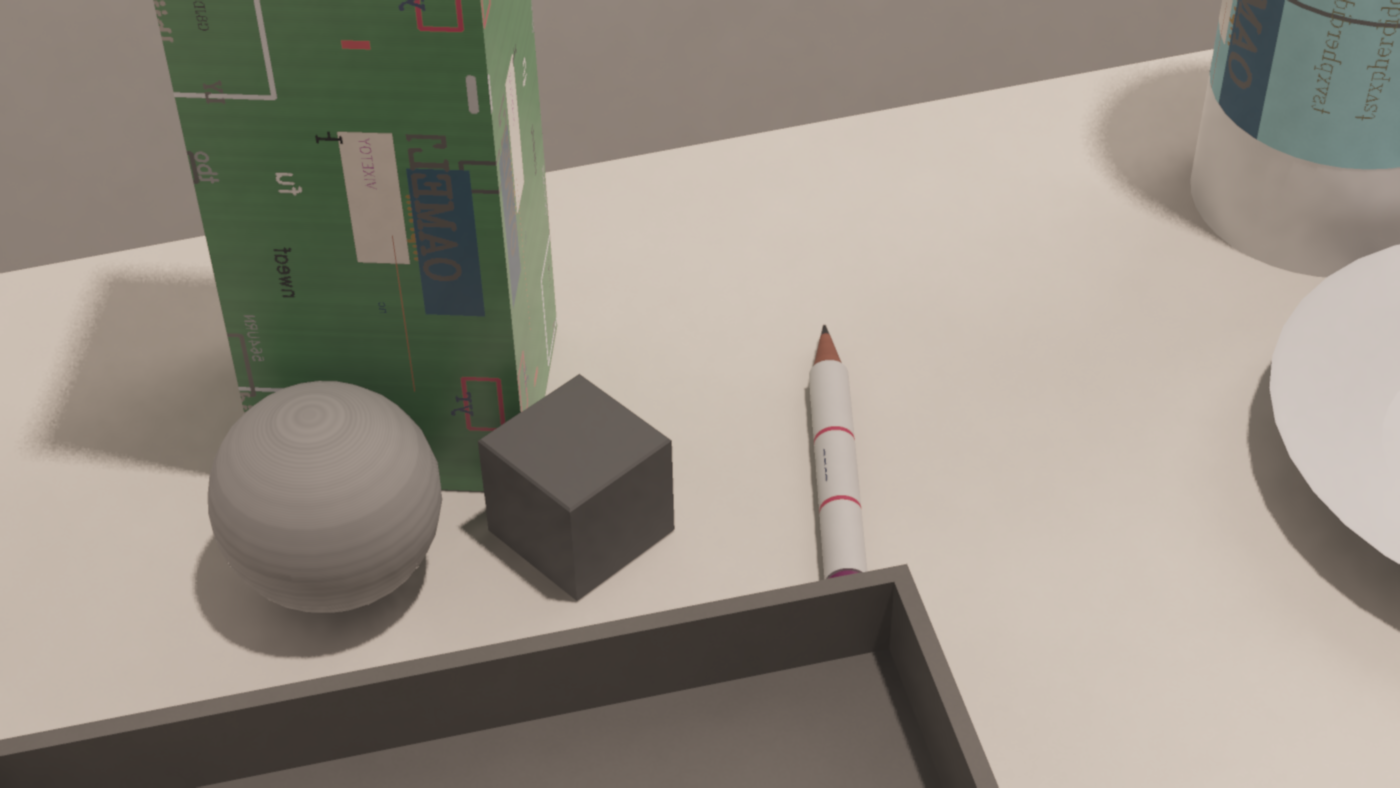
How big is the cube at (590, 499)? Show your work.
Actual size ≈ 4.7 cm
Opposite edges: (525, 410), (634, 558)
Apparent size = √((634 − 525)² + (558 − 410)²) = 184 px
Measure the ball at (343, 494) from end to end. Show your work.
Actual size ≈ 5.5 cm
Opposite edges: (208, 513), (439, 481)
Apparent size = √((439 − 208)² + (513 − 481)²) = 233 px
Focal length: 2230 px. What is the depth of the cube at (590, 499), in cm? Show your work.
Depth = focal length × actual size ÷ apparent size = 2230 × 4.7 ÷ 184 = 57.0 cm
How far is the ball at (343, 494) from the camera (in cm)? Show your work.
Depth = focal length × actual size ÷ apparent size = 2230 × 5.5 ÷ 233 = 52.6 cm
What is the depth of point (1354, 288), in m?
0.612
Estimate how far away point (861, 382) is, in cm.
61.5
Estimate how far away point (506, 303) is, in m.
0.539
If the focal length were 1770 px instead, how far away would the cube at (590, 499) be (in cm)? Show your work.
Depth = focal length × actual size ÷ apparent size = 1770 × 4.7 ÷ 184 = 45.2 cm
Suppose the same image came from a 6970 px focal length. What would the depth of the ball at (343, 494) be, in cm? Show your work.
Depth = focal length × actual size ÷ apparent size = 6970 × 5.5 ÷ 233 = 164.5 cm
